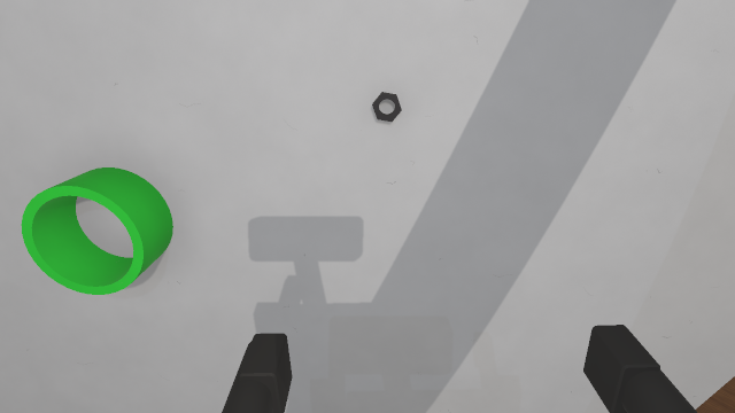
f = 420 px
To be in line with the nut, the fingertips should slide 0.3 cm to the left.
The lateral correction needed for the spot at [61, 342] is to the left.
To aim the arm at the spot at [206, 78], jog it 14.2 cm to the left and 5.0 cm up.
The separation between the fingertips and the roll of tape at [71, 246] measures 35.4 cm.
